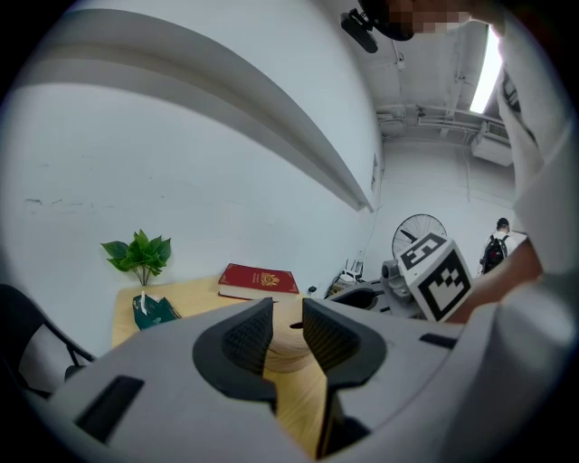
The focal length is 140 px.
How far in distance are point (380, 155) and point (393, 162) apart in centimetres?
47.4

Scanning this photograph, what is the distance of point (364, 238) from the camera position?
96.53 inches

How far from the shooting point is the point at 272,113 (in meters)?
0.509

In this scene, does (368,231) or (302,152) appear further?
(368,231)

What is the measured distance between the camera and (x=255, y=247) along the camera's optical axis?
0.665 m

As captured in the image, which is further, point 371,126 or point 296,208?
point 371,126

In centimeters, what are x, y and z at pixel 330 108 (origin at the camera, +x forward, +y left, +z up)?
(61.8, -23.6, 71.0)

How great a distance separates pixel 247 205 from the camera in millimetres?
580

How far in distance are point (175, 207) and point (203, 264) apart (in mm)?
239

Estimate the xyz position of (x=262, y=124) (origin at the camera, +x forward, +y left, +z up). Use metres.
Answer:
(0.523, 0.123, 0.487)

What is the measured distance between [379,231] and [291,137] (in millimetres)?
2404

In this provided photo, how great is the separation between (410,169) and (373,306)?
3192 millimetres

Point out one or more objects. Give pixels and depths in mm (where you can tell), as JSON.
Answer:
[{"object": "strip light", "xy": [490, 64]}, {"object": "standing fan", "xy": [416, 229], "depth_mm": 1380}]

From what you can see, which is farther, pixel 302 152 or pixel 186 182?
pixel 302 152

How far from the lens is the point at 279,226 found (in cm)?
76.1

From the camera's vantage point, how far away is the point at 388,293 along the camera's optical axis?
0.140 meters

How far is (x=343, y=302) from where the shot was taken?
19.0 centimetres

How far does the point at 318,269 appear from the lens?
52.33 inches
